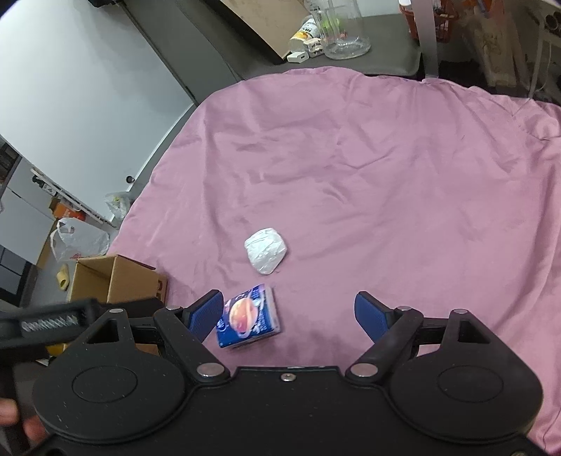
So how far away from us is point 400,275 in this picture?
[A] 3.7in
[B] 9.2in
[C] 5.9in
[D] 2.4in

B

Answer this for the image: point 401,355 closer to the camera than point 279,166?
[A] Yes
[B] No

A

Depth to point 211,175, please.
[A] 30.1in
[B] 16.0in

B

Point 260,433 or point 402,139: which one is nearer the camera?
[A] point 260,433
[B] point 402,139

A

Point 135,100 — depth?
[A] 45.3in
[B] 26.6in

A

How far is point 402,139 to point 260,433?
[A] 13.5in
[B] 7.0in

A

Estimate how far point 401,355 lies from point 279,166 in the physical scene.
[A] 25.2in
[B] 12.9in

B

